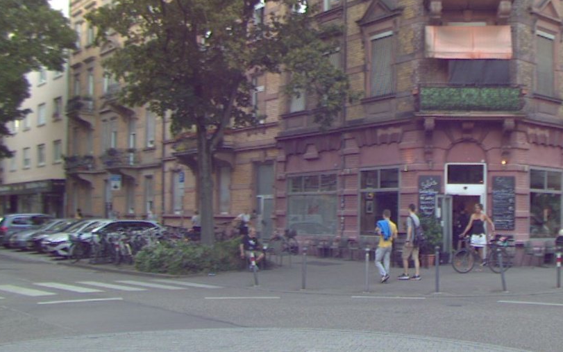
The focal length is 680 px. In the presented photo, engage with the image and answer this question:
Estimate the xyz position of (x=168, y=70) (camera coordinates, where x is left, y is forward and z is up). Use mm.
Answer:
(3229, 20397, 2920)

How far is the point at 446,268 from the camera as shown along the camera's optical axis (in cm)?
1815

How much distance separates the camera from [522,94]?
21.3 meters

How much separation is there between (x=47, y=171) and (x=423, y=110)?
37.4 meters

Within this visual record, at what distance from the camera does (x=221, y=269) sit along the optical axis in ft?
65.3

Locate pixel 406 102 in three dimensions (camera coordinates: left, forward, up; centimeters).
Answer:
(-399, 2160, 226)

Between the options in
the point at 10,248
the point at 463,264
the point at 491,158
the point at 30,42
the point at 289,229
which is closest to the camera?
the point at 463,264

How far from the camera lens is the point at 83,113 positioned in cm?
4417

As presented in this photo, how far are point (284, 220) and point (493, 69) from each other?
10.5 metres

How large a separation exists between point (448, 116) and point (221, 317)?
525 inches

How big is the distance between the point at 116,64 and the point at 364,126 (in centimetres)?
812

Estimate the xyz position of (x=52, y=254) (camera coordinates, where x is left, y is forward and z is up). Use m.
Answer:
(8.97, 28.07, -3.00)

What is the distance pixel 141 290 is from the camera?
45.9ft

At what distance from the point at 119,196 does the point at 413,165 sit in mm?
23446

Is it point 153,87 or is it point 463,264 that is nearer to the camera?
point 463,264

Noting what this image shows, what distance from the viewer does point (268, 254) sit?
2407cm

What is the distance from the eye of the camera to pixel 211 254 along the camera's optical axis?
2063 centimetres

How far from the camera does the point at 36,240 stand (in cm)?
2972

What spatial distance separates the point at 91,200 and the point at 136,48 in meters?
26.0

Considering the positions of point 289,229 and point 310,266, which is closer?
point 310,266

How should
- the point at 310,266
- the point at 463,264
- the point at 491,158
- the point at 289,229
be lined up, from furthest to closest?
the point at 289,229, the point at 491,158, the point at 310,266, the point at 463,264

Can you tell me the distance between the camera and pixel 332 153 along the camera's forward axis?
24.9 m

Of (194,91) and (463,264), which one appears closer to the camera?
(463,264)
